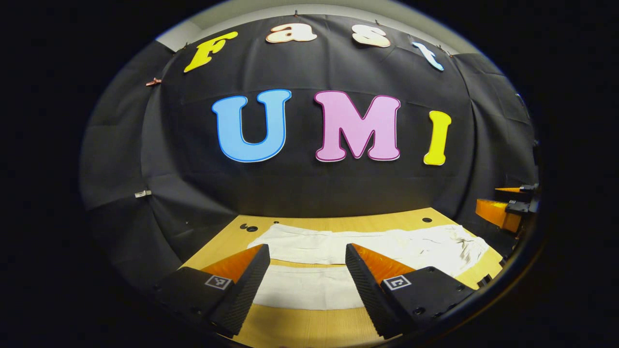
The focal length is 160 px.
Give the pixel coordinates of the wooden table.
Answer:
(300, 328)

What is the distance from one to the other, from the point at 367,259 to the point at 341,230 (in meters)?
0.540

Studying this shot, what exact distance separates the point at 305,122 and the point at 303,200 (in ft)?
1.176

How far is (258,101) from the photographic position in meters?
0.493

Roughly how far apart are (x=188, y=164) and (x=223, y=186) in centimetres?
22.6

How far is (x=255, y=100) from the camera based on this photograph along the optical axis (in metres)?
0.492

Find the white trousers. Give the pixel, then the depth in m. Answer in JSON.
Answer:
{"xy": [314, 290], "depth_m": 0.291}

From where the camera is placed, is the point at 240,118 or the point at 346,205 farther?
the point at 346,205

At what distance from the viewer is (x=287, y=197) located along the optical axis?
25.37 inches

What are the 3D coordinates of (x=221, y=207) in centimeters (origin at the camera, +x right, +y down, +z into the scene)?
(-45.2, 18.4, 70.0)

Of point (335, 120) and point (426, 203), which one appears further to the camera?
point (426, 203)

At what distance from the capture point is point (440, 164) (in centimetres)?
55.9

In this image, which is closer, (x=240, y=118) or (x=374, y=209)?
(x=240, y=118)

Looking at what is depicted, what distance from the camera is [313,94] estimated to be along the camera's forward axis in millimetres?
483

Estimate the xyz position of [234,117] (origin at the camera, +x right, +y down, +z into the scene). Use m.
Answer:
(-0.286, -0.259, 0.512)

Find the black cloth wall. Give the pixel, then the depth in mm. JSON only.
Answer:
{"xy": [309, 188], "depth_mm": 622}

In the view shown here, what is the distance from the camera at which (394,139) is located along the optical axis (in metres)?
0.525

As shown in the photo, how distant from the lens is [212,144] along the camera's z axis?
1.812 ft

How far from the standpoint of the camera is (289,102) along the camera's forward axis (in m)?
0.495

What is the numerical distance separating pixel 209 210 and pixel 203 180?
194mm
